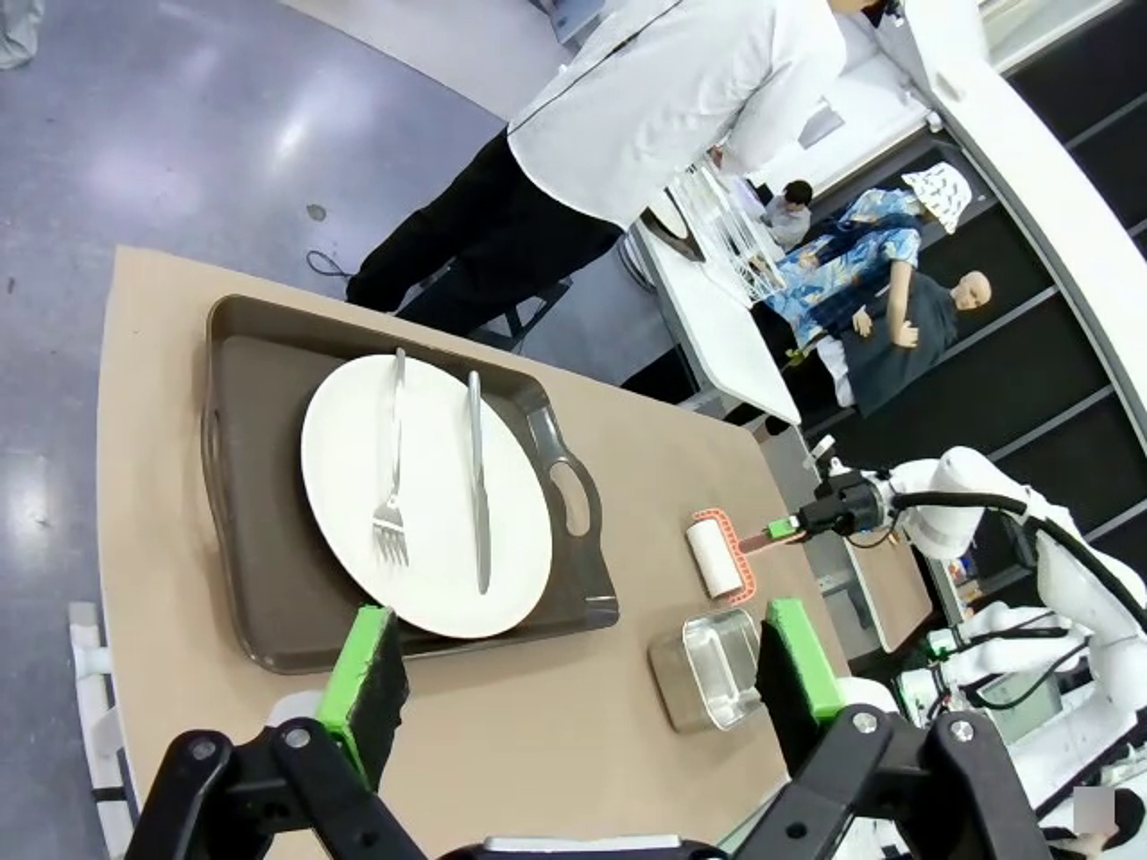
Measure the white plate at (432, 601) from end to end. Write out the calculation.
Real size: about 25.3 cm
Edges: (344, 364), (507, 630)
Size in the image = sqrt((507 - 344)^2 + (630 - 364)^2) = 312 px
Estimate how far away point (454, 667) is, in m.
0.48
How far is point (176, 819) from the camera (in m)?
0.07
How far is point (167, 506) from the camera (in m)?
0.36
